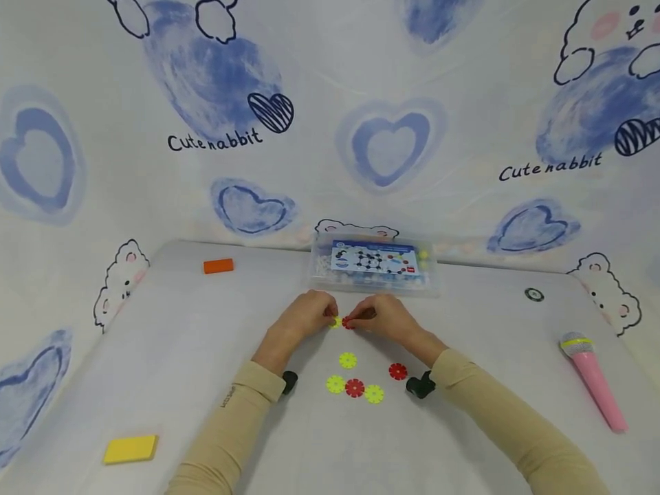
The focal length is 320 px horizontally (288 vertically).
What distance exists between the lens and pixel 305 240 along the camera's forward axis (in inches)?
30.29

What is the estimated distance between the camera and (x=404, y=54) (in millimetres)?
435

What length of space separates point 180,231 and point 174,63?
39.4 centimetres

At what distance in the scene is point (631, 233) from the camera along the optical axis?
622 millimetres

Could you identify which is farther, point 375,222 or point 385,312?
point 375,222

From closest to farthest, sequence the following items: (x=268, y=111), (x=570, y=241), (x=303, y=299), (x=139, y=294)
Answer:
(x=268, y=111), (x=303, y=299), (x=139, y=294), (x=570, y=241)

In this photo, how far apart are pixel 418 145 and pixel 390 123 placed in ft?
0.24

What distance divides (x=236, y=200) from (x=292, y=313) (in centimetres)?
29.5

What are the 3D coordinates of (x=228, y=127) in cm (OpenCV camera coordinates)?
(-16.3, -21.4, 51.6)

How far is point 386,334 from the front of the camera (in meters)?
0.55

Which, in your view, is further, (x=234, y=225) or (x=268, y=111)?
(x=234, y=225)

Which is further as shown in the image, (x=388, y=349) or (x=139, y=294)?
(x=139, y=294)

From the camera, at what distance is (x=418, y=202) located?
648 millimetres

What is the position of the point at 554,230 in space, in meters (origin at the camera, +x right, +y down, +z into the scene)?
(0.507, -0.043, 0.707)

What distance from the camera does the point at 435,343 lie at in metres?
0.50

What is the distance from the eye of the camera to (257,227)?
2.374 ft

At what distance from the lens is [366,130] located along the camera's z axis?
1.626ft

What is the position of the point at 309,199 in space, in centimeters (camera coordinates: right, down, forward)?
(-4.1, -11.1, 66.0)

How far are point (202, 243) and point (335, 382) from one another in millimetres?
463

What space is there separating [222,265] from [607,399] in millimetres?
773

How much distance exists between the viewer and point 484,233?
2.384 ft

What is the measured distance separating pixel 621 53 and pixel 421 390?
0.63m

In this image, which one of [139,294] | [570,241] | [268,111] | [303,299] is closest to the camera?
[268,111]
